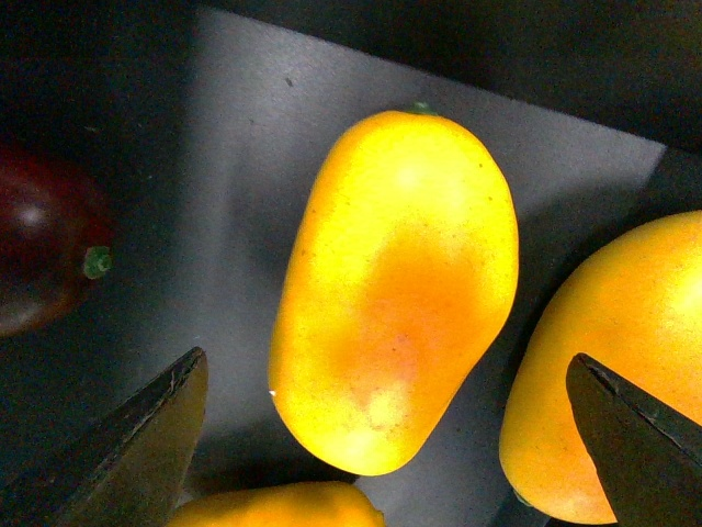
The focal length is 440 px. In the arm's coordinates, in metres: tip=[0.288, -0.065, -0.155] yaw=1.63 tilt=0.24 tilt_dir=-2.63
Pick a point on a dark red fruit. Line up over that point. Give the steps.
Dark red fruit: at (38, 253)
Going straight down, the gripper lands at: (386, 343)
Gap right in the picture ≈ -0.088 m
Gap up in the picture ≈ 0.020 m
Picture right, in the arm's axes = (cos(yaw), sin(yaw)) = (cos(1.63), sin(1.63)) = (-0.059, 0.998)
Picture up, in the arm's axes = (-sin(yaw), cos(yaw)) = (-0.998, -0.059)
Move = gap right * picture right + gap up * picture up = -0.088 * (-0.059, 0.998) + 0.020 * (-0.998, -0.059) = (-0.015, -0.089) m
New position = tip + move = (0.288, -0.065) + (-0.015, -0.089) = (0.273, -0.154) m
Length of the move = sqrt((-0.015)^2 + (-0.089)^2) = 0.090 m
Lined up already (within 0.02 m)? 0.090 >= 0.02, so no
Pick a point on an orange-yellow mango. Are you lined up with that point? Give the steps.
Orange-yellow mango: at (395, 286)
Going straight down, the gripper lands at: (386, 343)
Gap right in the picture ≈ 0.002 m
Gap up in the picture ≈ 0.015 m
Picture right, in the arm's axes = (cos(yaw), sin(yaw)) = (cos(1.63), sin(1.63)) = (-0.059, 0.998)
Picture up, in the arm's axes = (-sin(yaw), cos(yaw)) = (-0.998, -0.059)
Move = gap right * picture right + gap up * picture up = 0.002 * (-0.059, 0.998) + 0.015 * (-0.998, -0.059) = (-0.015, 0.001) m
New position = tip + move = (0.288, -0.065) + (-0.015, 0.001) = (0.273, -0.064) m
Length of the move = sqrt((-0.015)^2 + 0.001^2) = 0.015 m
Lined up (within 0.02 m)? 0.015 < 0.02, so yes
